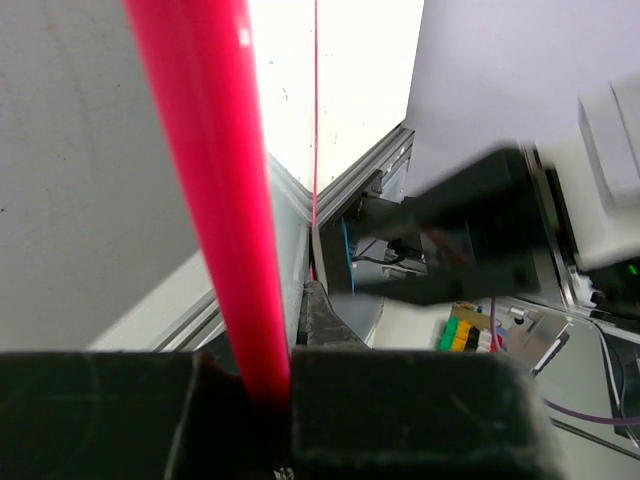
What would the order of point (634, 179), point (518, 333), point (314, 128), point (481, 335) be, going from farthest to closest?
point (481, 335) → point (518, 333) → point (314, 128) → point (634, 179)

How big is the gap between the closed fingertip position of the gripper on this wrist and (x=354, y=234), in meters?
0.093

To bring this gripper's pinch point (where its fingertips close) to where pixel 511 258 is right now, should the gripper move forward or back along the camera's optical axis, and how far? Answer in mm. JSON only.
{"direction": "forward", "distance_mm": 38}

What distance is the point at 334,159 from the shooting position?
0.488m

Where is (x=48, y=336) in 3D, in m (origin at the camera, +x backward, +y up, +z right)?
(-0.210, -0.050, -0.143)

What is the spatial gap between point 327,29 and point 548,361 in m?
0.805

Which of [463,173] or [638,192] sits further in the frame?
[463,173]

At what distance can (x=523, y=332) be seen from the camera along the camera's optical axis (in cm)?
100.5

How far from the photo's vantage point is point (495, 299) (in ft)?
0.633

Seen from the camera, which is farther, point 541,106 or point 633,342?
point 633,342

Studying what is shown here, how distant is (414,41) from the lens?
0.647m

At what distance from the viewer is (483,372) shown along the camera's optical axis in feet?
0.110

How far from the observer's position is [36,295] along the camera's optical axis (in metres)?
0.197

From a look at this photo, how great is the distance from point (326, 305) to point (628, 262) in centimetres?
23.3

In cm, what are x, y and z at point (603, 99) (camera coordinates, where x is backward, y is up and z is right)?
(-13.9, 5.2, 10.5)

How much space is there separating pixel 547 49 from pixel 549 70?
3.3cm

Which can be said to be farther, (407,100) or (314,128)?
(407,100)

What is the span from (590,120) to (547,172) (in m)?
0.046

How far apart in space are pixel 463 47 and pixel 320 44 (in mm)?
430

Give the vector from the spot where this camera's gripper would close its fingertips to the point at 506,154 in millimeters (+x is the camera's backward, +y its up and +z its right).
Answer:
(-35, 59, 97)

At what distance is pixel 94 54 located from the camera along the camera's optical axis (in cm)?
18.5

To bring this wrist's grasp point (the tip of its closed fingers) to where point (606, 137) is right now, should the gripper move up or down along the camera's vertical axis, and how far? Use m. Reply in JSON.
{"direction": "up", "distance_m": 0.055}

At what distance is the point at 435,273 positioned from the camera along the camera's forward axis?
0.700 feet

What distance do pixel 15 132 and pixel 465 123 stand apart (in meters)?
0.744

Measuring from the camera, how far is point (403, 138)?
770 millimetres

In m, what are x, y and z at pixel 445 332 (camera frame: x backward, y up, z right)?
(-3.042, -0.689, 1.034)

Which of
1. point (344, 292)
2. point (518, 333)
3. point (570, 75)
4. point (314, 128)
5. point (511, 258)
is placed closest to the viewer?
point (511, 258)
